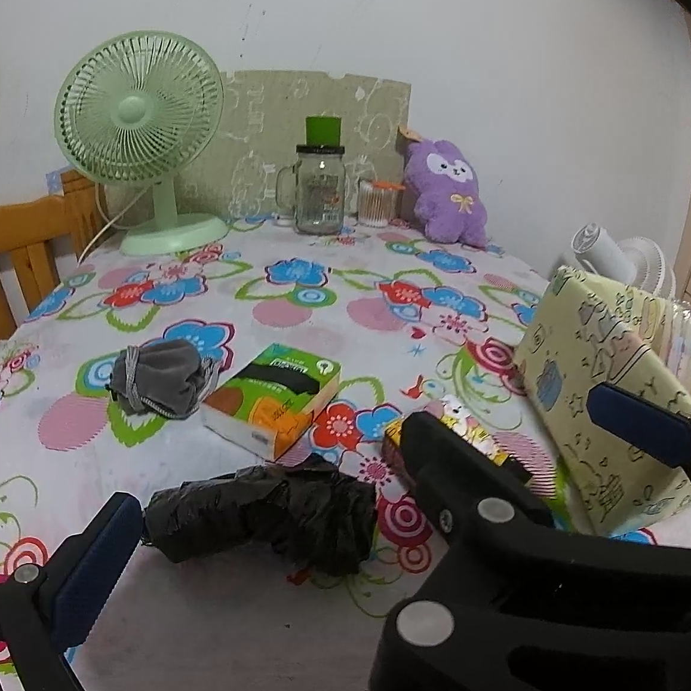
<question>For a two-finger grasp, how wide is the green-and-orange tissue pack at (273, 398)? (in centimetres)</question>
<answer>Close to 7.5 cm.</answer>
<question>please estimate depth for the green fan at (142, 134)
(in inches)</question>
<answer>Roughly 12.9 in from the viewpoint.</answer>
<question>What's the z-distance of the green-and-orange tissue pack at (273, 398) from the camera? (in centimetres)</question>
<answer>The green-and-orange tissue pack at (273, 398) sits about 19.8 cm away.</answer>
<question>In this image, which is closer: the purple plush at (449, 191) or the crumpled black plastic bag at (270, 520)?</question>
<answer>The crumpled black plastic bag, it seems.</answer>
